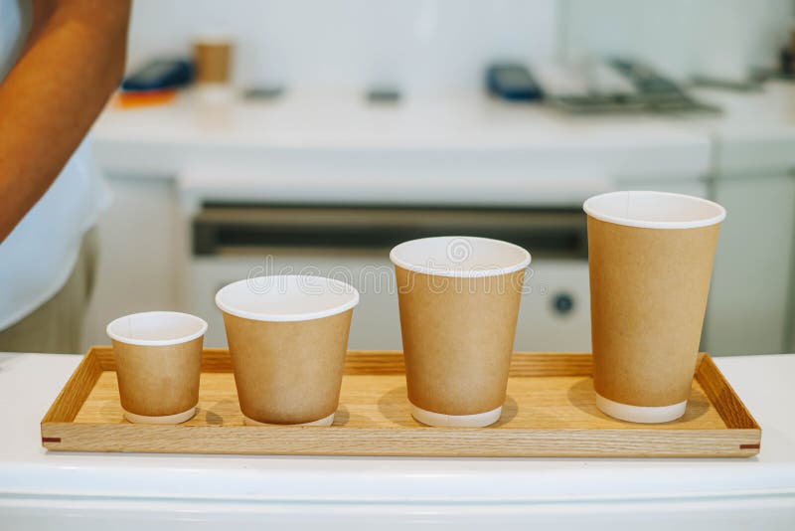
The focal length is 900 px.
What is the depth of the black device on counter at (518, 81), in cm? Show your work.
Endpoints: (484, 86), (543, 89)
Physical size ≈ 12.2 cm
Apparent size = √((543 − 484)² + (89 − 86)²) = 59 px
Depth = focal length × physical size ÷ apparent size = 900 × 12.2 ÷ 59 = 186.1 cm
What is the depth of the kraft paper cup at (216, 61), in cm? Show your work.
Endpoints: (213, 38), (213, 84)
Physical size ≈ 9.7 cm
Apparent size = 84 − 38 = 46 px
Depth = focal length × physical size ÷ apparent size = 900 × 9.7 ÷ 46 = 189.8 cm
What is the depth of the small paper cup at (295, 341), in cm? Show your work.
Endpoints: (286, 275), (286, 425)
Physical size ≈ 9.2 cm
Apparent size = 425 − 275 = 150 px
Depth = focal length × physical size ÷ apparent size = 900 × 9.2 ÷ 150 = 55.2 cm
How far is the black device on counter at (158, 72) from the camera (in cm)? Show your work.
Endpoints: (123, 80), (195, 73)
Physical size ≈ 15.1 cm
Apparent size = √((195 − 123)² + (80 − 73)²) = 72 px
Depth = focal length × physical size ÷ apparent size = 900 × 15.1 ÷ 72 = 188.8 cm
